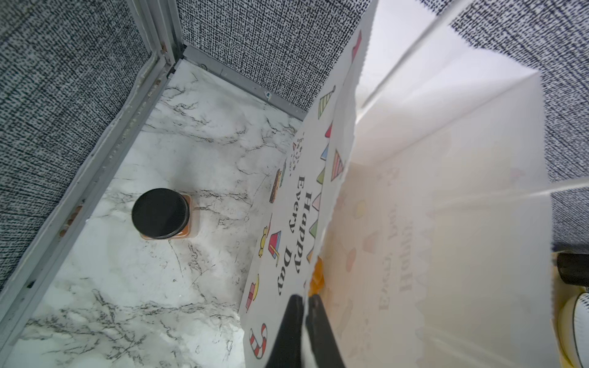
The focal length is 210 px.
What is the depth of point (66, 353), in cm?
21.8
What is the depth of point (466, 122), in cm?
12.4
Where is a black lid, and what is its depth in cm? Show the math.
Location: (160, 213)
Endpoints: (160, 188), (160, 238)
Span in the image = 238 - 188 = 50 px
Actual span ≈ 4.2 cm
Distance = focal length * actual span / span in the image = 210 * 4.2 / 50 = 17.6 cm
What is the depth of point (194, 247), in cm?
27.7
